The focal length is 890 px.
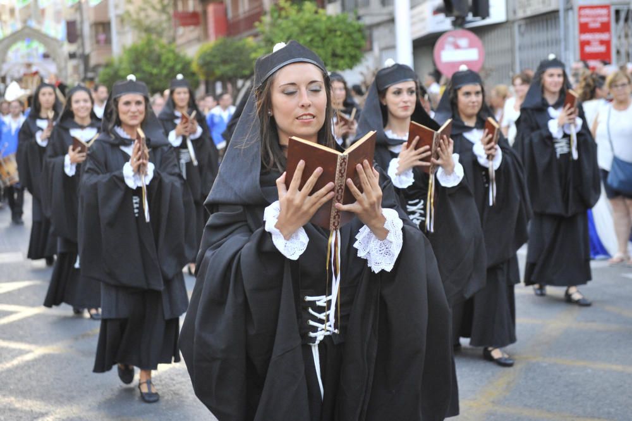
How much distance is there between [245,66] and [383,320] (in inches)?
1208

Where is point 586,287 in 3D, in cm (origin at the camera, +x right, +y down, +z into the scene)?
(269, 77, 890)

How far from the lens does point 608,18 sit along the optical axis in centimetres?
1588

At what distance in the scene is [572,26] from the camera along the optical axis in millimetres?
17625

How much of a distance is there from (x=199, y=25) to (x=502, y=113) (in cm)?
3850

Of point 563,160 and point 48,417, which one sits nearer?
point 48,417

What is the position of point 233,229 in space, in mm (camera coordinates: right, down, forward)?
(-291, 67, 3152)

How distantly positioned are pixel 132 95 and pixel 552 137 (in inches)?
156

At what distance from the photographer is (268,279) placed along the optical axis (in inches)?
117

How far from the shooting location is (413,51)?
1035 inches

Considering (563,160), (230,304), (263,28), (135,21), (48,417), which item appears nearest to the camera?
(230,304)

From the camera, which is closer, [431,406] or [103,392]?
[431,406]

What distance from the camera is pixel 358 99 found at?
15.9 meters

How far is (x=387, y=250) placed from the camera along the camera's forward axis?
3.00 metres

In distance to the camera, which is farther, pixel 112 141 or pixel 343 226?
pixel 112 141

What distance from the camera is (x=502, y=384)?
233 inches

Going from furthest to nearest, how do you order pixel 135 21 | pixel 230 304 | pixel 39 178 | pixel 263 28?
1. pixel 135 21
2. pixel 263 28
3. pixel 39 178
4. pixel 230 304

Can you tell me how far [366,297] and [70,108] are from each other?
652 centimetres

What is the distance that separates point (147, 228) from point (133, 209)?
0.16 m

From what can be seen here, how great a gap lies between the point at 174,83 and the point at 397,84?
593cm

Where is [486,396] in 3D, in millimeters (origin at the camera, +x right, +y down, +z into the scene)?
(1082, 1181, 5672)

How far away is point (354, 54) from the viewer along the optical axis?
26125 mm

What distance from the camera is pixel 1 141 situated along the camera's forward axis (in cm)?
1789
